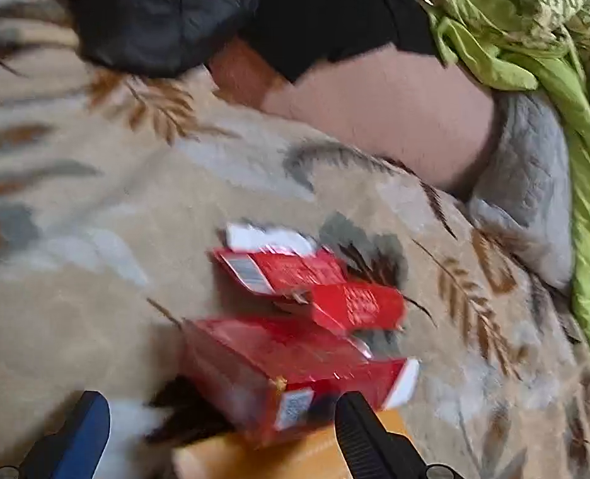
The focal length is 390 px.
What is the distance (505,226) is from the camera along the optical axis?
0.53 m

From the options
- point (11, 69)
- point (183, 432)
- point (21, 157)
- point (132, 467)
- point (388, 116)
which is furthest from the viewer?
point (388, 116)

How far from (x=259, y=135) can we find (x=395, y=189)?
17.9cm

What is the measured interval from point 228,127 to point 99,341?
242 mm

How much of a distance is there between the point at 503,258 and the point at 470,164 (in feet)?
0.55

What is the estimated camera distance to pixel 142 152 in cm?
21.9

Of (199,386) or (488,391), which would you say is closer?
(199,386)

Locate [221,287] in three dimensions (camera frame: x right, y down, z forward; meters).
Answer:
(-0.035, 0.023, 0.183)

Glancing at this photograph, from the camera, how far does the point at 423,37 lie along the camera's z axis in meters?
0.49

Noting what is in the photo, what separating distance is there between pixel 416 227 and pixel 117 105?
29.7 cm

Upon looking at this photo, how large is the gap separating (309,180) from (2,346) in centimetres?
27.0

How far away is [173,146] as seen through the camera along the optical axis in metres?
0.24

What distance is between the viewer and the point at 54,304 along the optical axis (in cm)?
10.5

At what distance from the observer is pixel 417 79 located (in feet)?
1.61

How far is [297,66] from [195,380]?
382mm

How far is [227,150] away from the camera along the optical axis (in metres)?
0.28

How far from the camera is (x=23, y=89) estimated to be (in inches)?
7.67

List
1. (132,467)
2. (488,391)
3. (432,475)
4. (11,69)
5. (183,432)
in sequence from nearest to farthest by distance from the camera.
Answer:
1. (432,475)
2. (132,467)
3. (183,432)
4. (11,69)
5. (488,391)

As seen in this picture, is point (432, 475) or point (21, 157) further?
point (21, 157)

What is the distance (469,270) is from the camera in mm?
401

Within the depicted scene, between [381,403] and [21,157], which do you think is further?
[21,157]

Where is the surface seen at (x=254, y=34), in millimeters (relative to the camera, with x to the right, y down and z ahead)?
(-34, -224, 380)

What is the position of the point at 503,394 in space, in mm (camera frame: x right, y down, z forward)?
(179, 117, 269)
